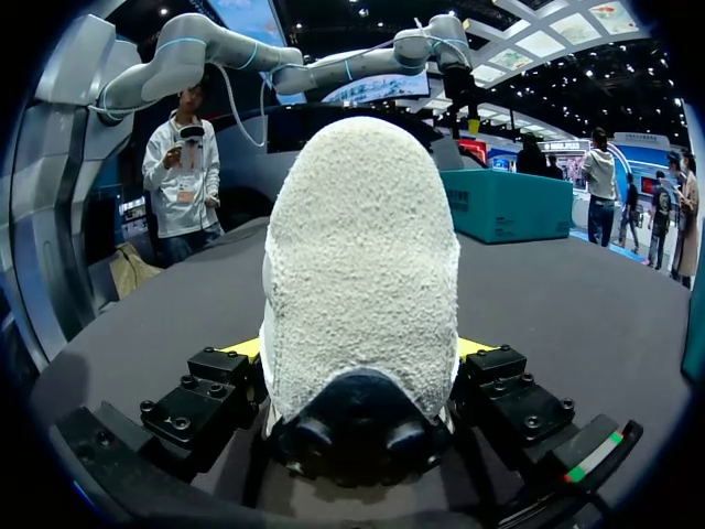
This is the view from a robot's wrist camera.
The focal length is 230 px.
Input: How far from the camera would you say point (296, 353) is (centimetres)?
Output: It's 6.1 centimetres away.
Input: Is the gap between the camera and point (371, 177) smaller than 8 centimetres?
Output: yes
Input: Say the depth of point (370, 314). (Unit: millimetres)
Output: The camera is 60 millimetres from point (370, 314).
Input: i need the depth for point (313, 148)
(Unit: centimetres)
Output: Estimated at 6.7 centimetres.
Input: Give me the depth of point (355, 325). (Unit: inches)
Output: It's 2.4 inches away.
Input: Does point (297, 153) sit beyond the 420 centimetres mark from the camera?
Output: no
